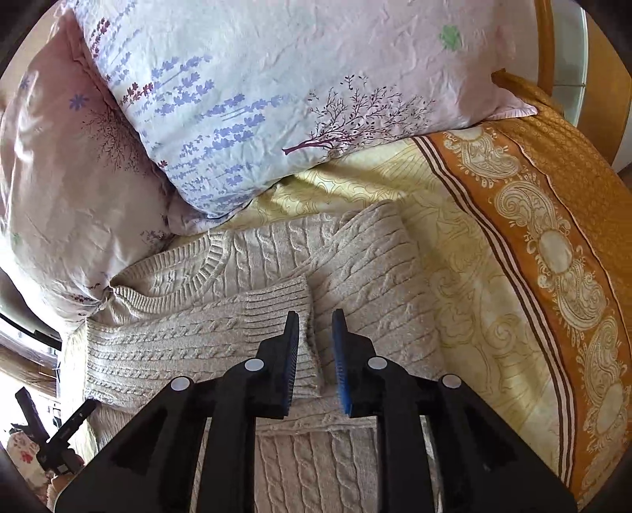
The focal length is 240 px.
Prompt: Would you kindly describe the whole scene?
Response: A beige cable-knit garment lies partly folded on a bed covered with a gold and orange paisley-patterned fabric. Pale pillows with printed plant designs rest behind it. Black gripper jaws reach in from the bottom of the view.

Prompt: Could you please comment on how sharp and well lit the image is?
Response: The image is fairly sharp and evenly lit.

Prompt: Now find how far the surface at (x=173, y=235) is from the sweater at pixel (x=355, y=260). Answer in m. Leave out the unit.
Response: 0.251

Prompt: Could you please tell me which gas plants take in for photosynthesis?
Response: Carbon dioxide

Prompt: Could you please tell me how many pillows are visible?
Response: Two pillows

